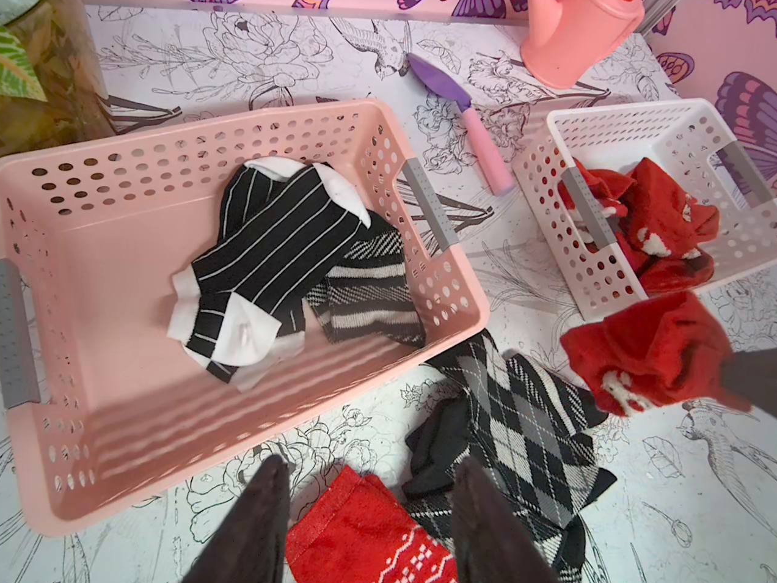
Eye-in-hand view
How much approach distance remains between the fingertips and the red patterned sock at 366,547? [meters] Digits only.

0.097

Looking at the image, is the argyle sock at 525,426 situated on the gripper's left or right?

right

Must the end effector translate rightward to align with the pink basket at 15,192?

no

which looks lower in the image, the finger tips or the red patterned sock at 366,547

the red patterned sock at 366,547

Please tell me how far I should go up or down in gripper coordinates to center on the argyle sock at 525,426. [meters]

down 0.194

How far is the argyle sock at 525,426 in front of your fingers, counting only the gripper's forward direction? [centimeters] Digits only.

18.1

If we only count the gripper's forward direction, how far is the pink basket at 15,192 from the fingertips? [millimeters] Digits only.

190

